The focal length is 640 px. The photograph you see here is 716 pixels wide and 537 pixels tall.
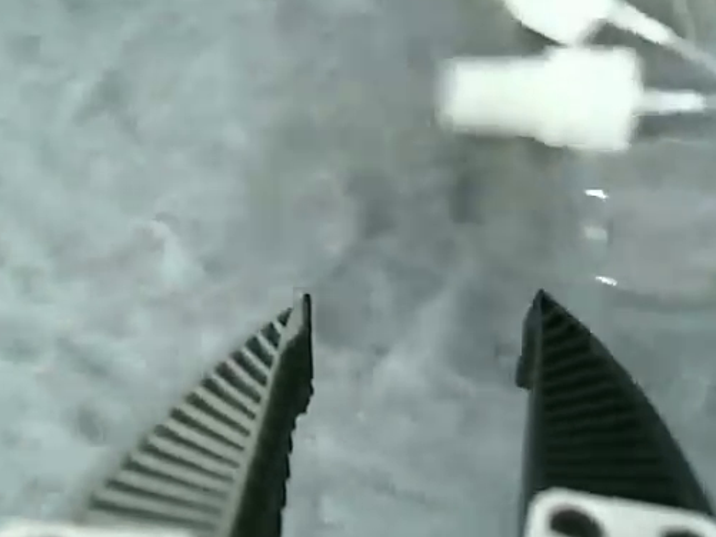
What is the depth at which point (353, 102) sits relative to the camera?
159 millimetres

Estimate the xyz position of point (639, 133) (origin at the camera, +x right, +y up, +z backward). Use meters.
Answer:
(0.067, 0.032, -0.151)

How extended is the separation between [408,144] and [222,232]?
0.172ft

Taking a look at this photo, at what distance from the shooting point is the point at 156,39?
0.165 m

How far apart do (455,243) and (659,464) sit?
8.1 cm

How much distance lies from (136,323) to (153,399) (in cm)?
2.1

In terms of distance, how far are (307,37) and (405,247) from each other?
0.057 metres

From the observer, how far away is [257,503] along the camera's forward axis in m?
0.090

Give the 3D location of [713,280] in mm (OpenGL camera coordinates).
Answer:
(85, -3, -151)

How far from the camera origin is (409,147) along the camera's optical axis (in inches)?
6.22

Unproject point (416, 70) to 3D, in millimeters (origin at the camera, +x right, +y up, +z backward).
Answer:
(14, 48, -156)

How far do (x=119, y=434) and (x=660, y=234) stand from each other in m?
0.147

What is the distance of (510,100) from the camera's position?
14.7 centimetres

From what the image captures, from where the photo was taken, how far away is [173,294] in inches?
6.71

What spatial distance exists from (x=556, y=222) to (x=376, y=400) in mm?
64

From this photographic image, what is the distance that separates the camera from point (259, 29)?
16.0 cm

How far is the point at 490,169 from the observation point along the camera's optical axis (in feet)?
0.511

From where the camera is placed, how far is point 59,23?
0.168 m
